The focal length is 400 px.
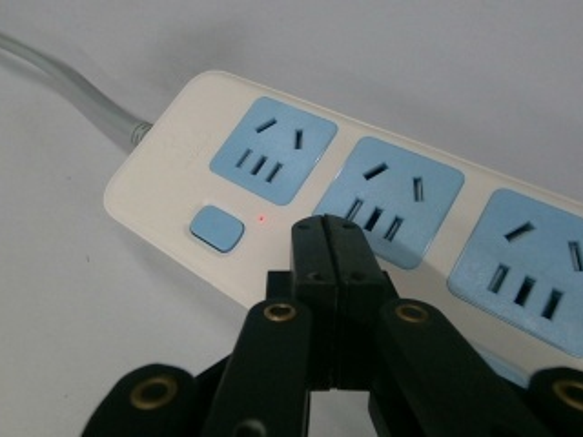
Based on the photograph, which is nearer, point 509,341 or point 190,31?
point 509,341

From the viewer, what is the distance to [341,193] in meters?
0.119

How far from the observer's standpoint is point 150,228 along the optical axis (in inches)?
5.07

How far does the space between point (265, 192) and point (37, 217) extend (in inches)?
4.84

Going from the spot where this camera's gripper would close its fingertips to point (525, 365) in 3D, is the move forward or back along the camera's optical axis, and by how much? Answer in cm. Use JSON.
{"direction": "back", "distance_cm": 2.0}

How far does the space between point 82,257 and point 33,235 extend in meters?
0.032

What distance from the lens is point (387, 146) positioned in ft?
0.402

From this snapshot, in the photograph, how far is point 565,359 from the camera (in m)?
0.092

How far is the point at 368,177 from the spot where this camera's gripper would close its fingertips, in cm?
3.0

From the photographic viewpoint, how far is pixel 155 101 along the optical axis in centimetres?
19.3

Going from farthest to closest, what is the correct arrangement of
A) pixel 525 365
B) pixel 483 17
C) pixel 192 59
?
pixel 192 59
pixel 483 17
pixel 525 365

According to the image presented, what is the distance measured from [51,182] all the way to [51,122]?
0.039m

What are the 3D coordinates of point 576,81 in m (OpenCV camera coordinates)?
(0.104, -0.050, 0.146)

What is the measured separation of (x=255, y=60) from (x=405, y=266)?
0.420ft

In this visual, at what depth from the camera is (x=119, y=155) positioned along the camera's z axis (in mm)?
183

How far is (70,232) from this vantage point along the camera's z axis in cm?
17.2

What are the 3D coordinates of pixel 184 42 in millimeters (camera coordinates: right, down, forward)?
(-56, -92, 204)

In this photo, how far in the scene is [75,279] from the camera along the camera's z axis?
0.161m

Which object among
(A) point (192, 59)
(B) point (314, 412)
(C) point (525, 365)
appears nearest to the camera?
(C) point (525, 365)

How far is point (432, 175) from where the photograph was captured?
0.379ft

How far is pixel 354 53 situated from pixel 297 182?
0.084 meters

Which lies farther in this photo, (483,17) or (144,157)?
(483,17)

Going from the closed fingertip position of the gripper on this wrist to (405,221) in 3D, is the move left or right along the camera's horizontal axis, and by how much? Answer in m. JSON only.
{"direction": "right", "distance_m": 0.026}

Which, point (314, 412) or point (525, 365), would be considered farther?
point (314, 412)

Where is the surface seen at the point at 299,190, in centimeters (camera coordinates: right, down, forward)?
(0.2, -0.9, 12.3)

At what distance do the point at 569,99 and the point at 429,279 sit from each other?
96mm

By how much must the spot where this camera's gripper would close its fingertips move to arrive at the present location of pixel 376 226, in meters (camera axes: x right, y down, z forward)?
(0.018, -0.006, 0.001)
